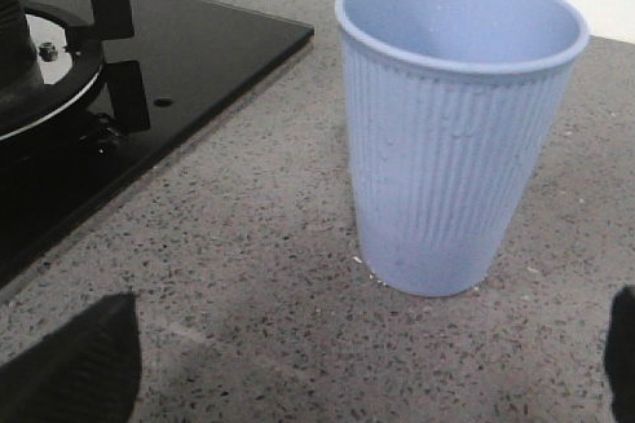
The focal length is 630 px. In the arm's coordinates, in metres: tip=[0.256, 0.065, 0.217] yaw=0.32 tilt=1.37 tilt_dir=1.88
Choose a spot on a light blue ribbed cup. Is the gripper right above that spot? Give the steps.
Light blue ribbed cup: at (445, 40)
Going straight down, the gripper lands: below the image
Gap right in the image ≈ 0.026 m
Gap up in the image ≈ 0.139 m
Image right, in the arm's axes = (cos(yaw), sin(yaw)) = (cos(0.32), sin(0.32)) = (0.949, 0.315)
Image up, in the arm's axes = (-sin(yaw), cos(yaw)) = (-0.315, 0.949)
Move = gap right × image right + gap up × image up = 0.026 × (0.949, 0.315) + 0.139 × (-0.315, 0.949) = (-0.019, 0.140) m
Goal = tip + move = (0.256, 0.065) + (-0.019, 0.140) = (0.237, 0.205) m
Length of the move = √((-0.019)² + 0.140²) = 0.141 m
Lined up (within 0.02 m)? 0.141 ≥ 0.02, so no
